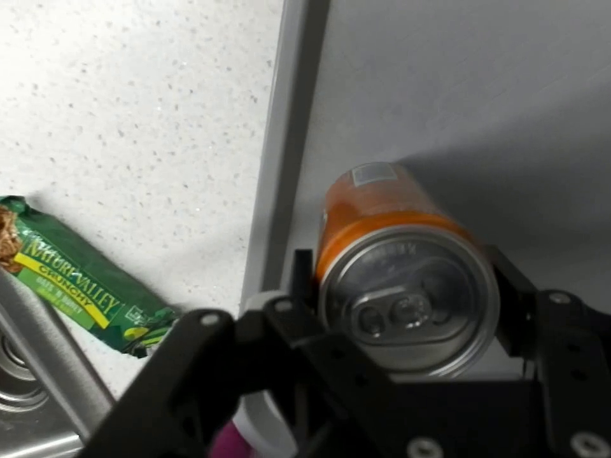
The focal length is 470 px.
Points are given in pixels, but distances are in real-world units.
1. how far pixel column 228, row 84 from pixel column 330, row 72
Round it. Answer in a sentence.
The distance from pixel column 228, row 84 to pixel column 330, row 72 is 5 cm.
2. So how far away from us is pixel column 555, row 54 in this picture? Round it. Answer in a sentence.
The depth at pixel column 555, row 54 is 23 cm.
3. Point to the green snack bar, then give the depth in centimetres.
column 83, row 280, 27 cm
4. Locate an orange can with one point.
column 387, row 197
